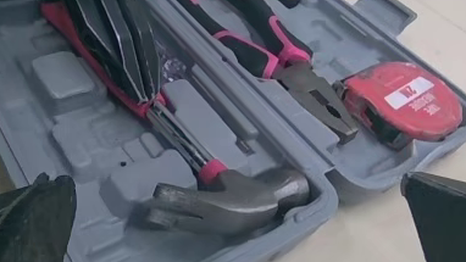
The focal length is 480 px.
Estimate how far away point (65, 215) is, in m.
0.10
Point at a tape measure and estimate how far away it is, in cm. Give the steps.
Pixel: (401, 101)
Endpoints: (368, 68), (439, 139)
Size in the image = sqrt((439 - 368)^2 + (139 - 68)^2) = 100 px
Real size: about 5.8 cm
Distance from the camera = focal length * real size / size in the image = 480 * 5.8 / 100 = 27.8 cm
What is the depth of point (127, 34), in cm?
22.6
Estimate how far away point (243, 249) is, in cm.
19.0
